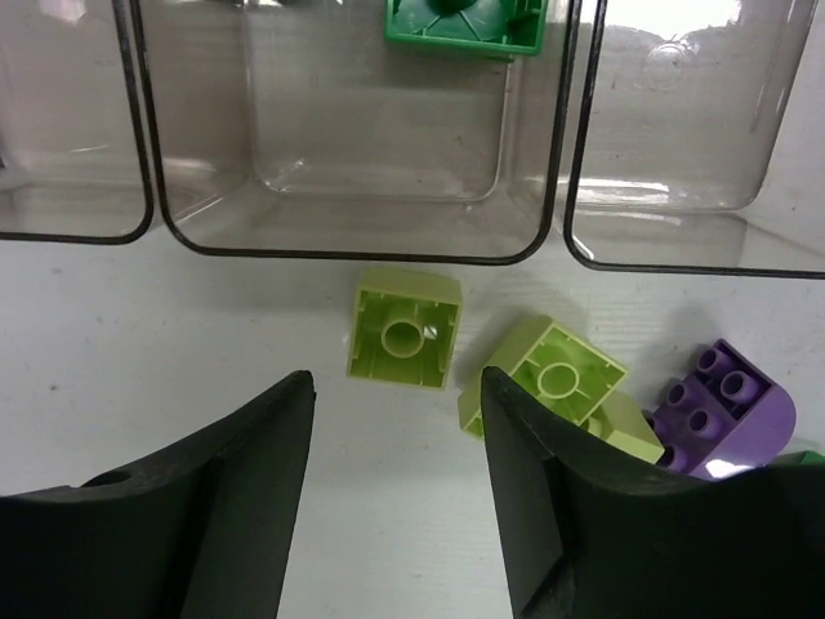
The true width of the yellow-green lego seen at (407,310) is 3 cm.
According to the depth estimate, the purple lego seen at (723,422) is 16 cm from the camera.
